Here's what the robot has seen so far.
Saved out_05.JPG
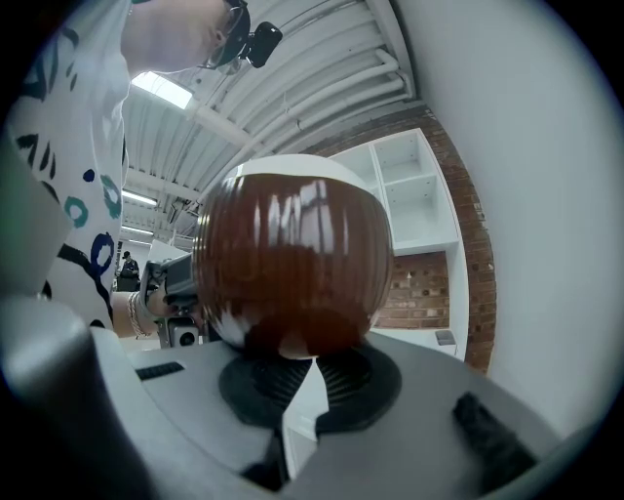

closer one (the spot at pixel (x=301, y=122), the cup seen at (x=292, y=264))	the cup seen at (x=292, y=264)
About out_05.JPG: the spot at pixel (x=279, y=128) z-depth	123.0 cm
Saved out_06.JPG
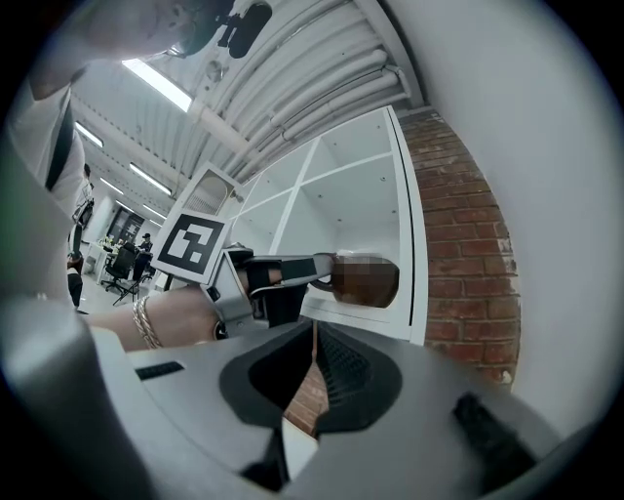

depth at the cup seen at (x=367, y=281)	17.8 cm
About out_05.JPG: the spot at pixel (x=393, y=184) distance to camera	63.5 cm
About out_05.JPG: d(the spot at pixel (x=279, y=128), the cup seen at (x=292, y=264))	173.7 cm
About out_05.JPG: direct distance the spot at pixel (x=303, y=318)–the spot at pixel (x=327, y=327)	1.2 cm
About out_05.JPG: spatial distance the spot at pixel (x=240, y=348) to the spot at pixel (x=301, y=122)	165.1 cm
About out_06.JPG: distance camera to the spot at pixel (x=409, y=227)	18.1 cm
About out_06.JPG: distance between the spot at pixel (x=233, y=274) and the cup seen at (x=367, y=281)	15.0 cm
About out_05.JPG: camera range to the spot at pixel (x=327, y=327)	6.1 cm
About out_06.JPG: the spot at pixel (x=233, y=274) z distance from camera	11.3 cm
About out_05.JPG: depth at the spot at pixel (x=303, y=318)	5.7 cm
